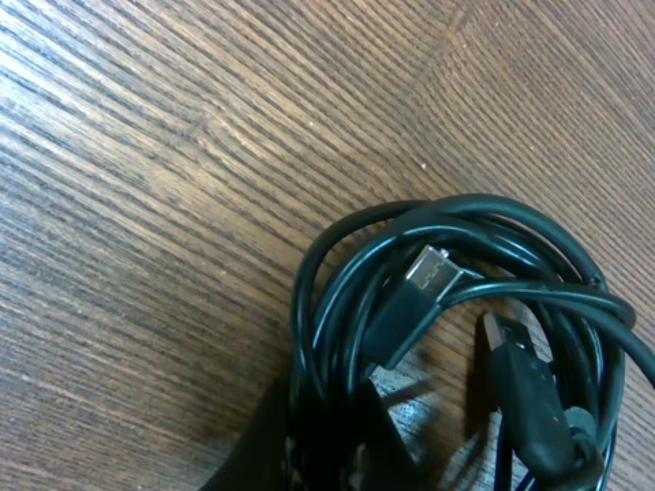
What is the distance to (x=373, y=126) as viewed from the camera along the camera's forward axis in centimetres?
10.4

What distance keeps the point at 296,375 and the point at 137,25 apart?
0.075 m

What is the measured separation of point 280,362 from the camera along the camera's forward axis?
3.90 inches

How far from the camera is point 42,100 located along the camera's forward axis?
0.078m

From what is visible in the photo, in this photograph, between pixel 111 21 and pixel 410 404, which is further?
pixel 410 404

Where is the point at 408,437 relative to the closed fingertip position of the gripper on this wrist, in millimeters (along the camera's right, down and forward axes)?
(23, 16, 19)

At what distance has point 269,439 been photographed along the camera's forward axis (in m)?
0.067

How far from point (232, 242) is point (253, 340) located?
2.2 cm

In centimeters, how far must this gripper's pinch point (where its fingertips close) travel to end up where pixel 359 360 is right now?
1.2

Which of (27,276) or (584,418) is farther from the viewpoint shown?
(584,418)

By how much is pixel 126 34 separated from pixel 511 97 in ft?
0.315

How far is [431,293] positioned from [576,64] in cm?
8.9

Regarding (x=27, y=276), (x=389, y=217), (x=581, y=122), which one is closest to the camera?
(x=27, y=276)

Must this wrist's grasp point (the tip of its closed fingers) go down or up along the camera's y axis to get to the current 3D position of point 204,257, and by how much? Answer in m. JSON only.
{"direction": "up", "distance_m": 0.032}

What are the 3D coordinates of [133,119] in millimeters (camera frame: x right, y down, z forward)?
(-37, -24, 84)

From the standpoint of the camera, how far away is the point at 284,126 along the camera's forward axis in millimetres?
96

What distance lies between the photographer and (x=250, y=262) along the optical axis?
0.095 metres

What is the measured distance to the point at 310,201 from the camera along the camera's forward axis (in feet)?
0.326

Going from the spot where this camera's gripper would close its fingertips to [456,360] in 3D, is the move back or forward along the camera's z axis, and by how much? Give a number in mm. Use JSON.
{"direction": "forward", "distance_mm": 24}

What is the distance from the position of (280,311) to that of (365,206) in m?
0.031

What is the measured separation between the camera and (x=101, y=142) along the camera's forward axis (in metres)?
0.082

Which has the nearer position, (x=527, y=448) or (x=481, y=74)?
(x=527, y=448)

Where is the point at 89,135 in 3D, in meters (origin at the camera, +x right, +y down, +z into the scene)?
(-0.044, -0.020, 0.081)

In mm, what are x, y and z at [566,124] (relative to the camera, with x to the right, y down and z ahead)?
(71, -36, 130)

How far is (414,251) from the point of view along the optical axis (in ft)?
0.320

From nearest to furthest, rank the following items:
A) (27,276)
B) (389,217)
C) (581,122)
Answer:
1. (27,276)
2. (389,217)
3. (581,122)
